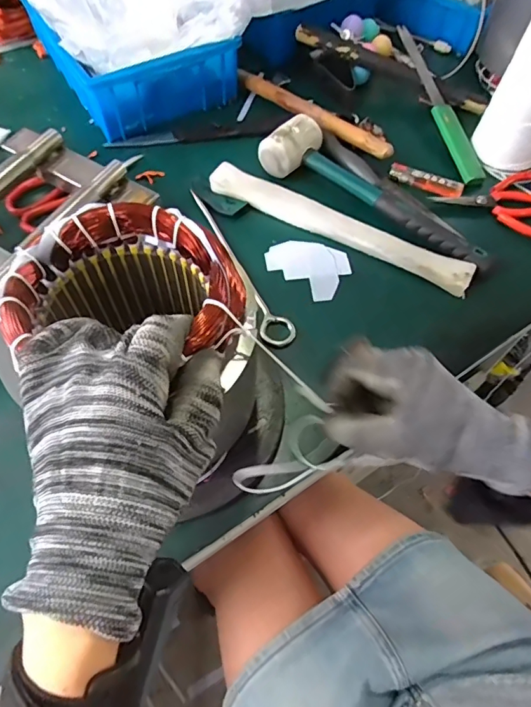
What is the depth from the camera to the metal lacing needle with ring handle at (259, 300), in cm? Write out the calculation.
Opposite edges: (190, 191), (295, 336)
Real span parallel to the image plane ≈ 18.7 cm
Span in the image = √((295 - 190)² + (336 - 191)²) = 179 px
Focal length ≈ 470 px
Distance from the camera = focal length × real span / span in the image = 470 × 18.7 / 179 = 49.1 cm
